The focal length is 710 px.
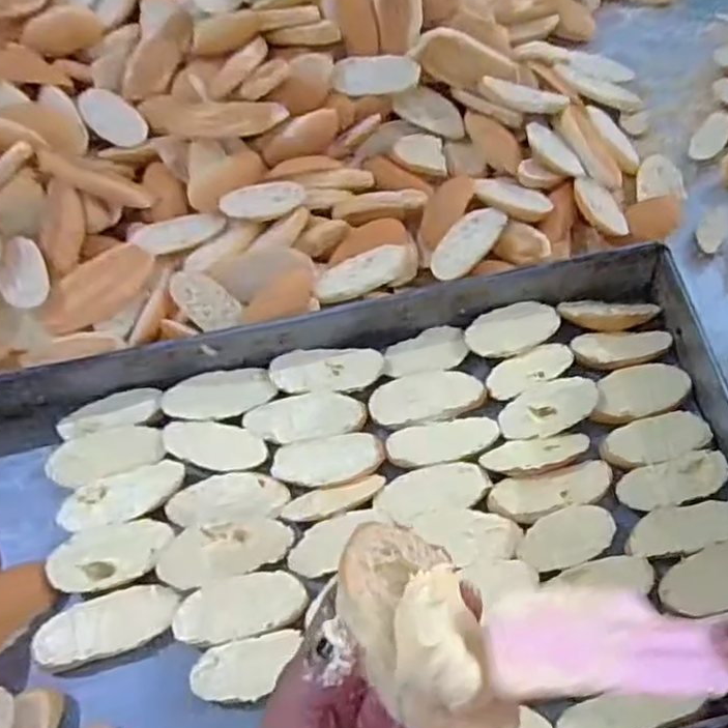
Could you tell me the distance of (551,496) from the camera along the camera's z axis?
0.509m

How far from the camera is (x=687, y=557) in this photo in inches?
17.72

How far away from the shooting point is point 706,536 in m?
0.466

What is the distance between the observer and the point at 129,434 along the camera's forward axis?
0.588 meters

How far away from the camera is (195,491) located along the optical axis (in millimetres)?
561

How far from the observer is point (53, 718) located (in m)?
0.486

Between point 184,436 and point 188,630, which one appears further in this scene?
point 184,436

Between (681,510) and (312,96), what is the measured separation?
1.691ft

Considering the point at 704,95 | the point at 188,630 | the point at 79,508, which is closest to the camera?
the point at 188,630

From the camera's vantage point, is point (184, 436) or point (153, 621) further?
point (184, 436)

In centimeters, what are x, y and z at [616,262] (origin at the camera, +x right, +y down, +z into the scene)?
(21.7, -8.4, 58.2)

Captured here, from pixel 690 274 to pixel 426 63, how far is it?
324 millimetres

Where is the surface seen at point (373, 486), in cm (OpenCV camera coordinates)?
(1.1, 9.6, 53.9)

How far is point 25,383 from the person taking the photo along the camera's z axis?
1.969ft

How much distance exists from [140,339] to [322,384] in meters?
0.146

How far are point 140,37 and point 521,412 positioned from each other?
52.7 cm

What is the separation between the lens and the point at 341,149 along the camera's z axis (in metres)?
0.727

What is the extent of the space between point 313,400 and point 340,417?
2.7 cm

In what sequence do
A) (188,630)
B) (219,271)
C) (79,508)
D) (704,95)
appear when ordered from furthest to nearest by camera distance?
(704,95), (219,271), (79,508), (188,630)

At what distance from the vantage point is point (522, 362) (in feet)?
1.876

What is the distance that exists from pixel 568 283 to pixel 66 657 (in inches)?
18.19

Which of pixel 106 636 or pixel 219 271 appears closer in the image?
pixel 106 636

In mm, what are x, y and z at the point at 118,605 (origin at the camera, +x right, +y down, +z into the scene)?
(-164, 172, 522)
